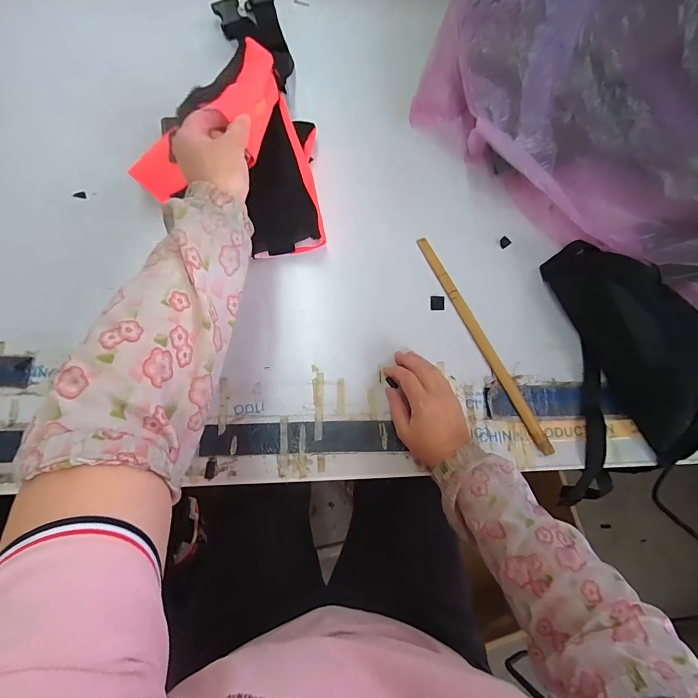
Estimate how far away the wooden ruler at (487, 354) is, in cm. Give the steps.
Endpoints: (421, 238), (549, 454)
True size ≈ 34.9 cm
Size in pixels = sqrt((549 - 421)^2 + (454 - 238)^2) = 251 px
Focal length ≈ 370 px
Depth = focal length * true size / size in pixels = 370 * 34.9 / 251 = 51.4 cm
